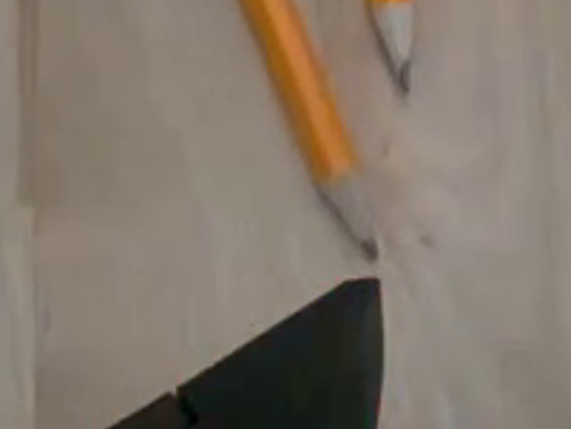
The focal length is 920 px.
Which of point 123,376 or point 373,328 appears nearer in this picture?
point 373,328

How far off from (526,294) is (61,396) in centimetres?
7.2

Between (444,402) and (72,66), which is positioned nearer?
(444,402)

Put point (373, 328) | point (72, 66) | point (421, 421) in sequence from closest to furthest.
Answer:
point (373, 328) < point (421, 421) < point (72, 66)

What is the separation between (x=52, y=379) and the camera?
14.8 centimetres

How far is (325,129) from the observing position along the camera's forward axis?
6.02 inches

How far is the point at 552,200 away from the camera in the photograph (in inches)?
5.98

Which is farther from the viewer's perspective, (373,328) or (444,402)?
(444,402)

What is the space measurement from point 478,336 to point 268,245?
3.7cm

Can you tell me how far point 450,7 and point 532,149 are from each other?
3.1 centimetres

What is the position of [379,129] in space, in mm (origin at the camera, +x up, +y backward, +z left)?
(15, -157, -16)

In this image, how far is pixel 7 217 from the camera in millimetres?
156

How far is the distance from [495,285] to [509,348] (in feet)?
0.034

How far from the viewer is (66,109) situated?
16.1 cm

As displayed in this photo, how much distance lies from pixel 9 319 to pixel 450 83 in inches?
3.11

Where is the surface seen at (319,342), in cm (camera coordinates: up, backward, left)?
(-1.2, -8.6, -0.4)

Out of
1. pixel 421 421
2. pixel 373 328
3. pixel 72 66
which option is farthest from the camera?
pixel 72 66

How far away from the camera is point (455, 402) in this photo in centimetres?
14.3

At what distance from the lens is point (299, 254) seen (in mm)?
151

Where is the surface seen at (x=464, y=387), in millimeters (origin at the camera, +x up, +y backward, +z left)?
(-27, -143, -28)

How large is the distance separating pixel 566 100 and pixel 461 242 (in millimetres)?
33

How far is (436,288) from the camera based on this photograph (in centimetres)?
14.8

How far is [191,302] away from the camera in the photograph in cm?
15.0
